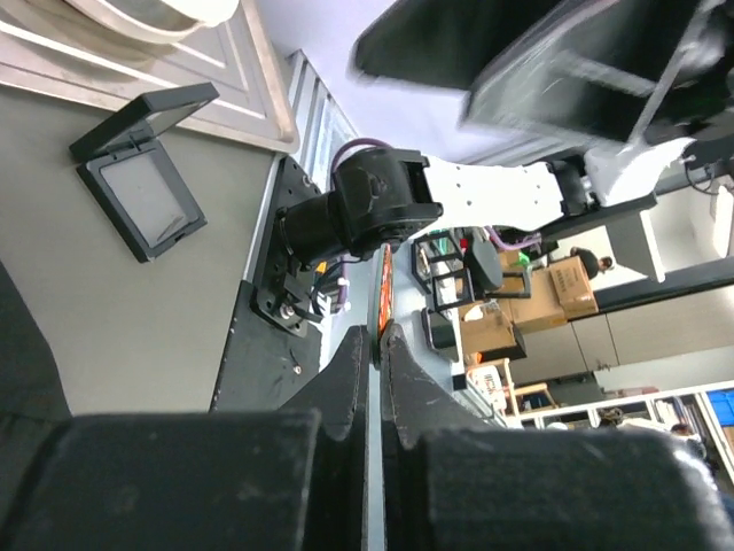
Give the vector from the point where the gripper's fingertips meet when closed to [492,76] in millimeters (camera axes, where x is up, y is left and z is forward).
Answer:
(77, -33, -21)

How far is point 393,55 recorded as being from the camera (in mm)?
172

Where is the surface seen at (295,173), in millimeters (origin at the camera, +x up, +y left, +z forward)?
(112, 85, 493)

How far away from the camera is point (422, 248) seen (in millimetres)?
818

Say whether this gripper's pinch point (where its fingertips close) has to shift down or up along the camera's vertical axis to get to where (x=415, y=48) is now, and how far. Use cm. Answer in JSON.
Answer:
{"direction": "up", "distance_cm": 10.9}

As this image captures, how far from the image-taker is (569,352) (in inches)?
176.86

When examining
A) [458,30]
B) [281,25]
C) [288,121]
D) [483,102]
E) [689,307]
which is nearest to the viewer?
[483,102]

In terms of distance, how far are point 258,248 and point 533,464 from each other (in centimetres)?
39.9

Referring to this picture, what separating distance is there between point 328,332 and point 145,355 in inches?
8.67

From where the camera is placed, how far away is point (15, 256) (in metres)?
0.225

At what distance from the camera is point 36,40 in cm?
26.8

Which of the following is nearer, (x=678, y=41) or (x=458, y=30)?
(x=678, y=41)

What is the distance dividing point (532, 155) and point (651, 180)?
1.062 ft

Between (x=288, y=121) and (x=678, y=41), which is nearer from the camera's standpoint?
(x=678, y=41)

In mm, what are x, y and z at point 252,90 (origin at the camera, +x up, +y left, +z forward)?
(200, 129, 479)

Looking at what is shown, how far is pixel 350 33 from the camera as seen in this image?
60.1 cm

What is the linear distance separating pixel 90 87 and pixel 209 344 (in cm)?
19.0

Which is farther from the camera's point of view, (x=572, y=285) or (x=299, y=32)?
(x=572, y=285)

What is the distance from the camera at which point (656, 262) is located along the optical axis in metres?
0.867

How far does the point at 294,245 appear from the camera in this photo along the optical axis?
42.4cm

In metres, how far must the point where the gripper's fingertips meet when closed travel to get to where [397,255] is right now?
0.585

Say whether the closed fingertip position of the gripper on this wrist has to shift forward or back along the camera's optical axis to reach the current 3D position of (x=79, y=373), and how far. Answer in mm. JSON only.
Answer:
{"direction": "forward", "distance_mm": 89}

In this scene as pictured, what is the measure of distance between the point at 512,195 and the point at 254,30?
348 millimetres

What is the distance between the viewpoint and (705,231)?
4234mm

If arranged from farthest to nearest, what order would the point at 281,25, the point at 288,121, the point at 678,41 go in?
the point at 281,25 → the point at 288,121 → the point at 678,41

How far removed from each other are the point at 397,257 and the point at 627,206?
34.4 centimetres

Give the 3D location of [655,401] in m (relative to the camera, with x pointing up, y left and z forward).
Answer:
(-0.922, -2.085, 3.272)
